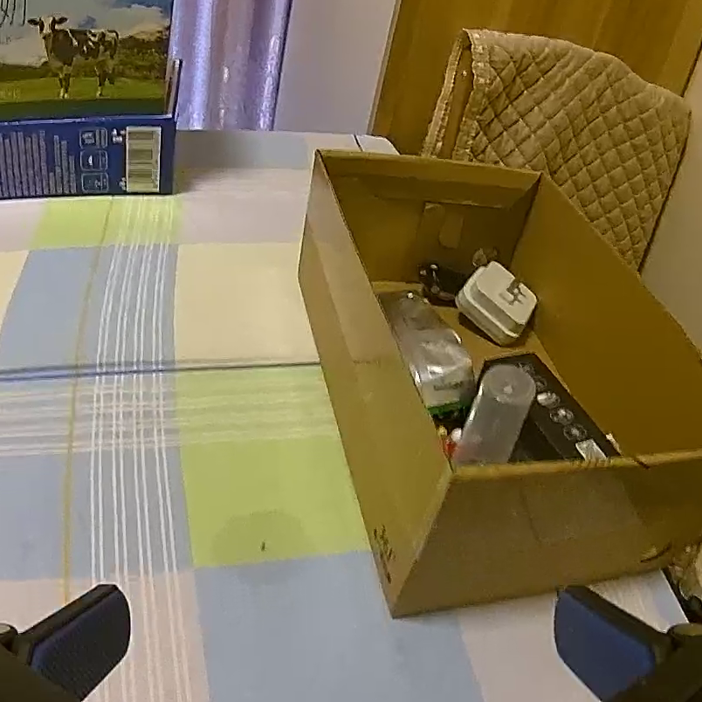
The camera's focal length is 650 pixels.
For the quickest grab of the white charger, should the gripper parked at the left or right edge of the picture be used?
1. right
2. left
1
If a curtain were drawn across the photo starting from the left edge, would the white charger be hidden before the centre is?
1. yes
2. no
2
